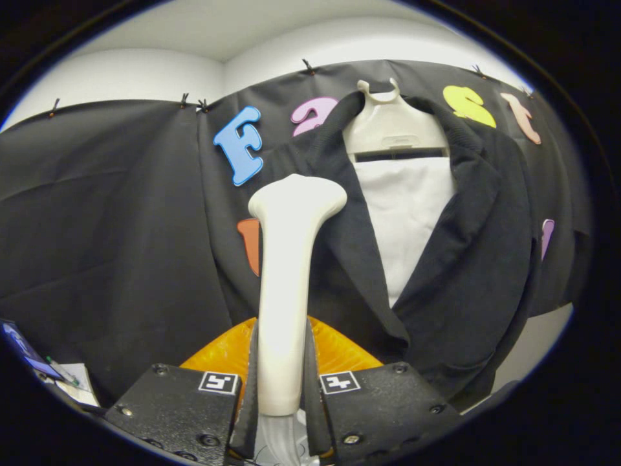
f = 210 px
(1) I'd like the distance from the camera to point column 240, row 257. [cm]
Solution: approx. 82.5 cm
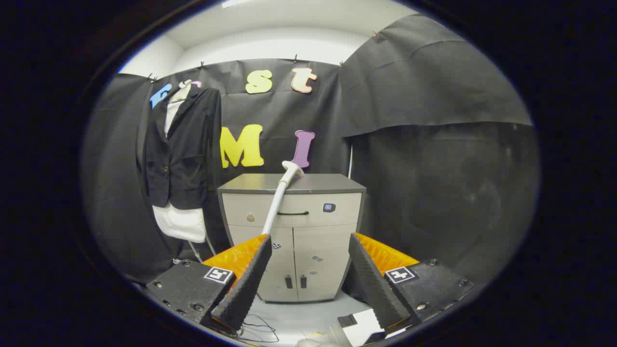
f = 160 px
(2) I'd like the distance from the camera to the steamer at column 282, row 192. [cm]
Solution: approx. 46.7 cm
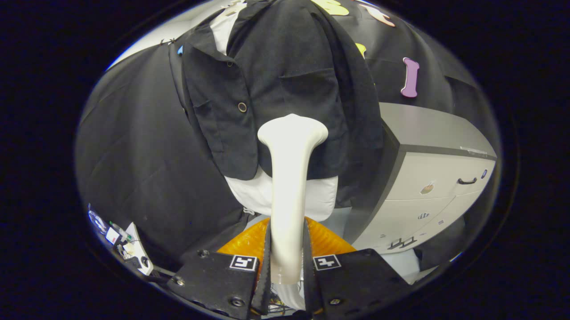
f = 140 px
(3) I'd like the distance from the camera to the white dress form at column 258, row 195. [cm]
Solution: approx. 38.1 cm
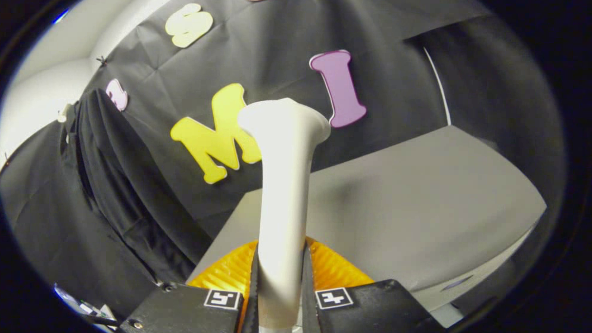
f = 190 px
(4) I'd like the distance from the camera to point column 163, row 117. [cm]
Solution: approx. 62.0 cm
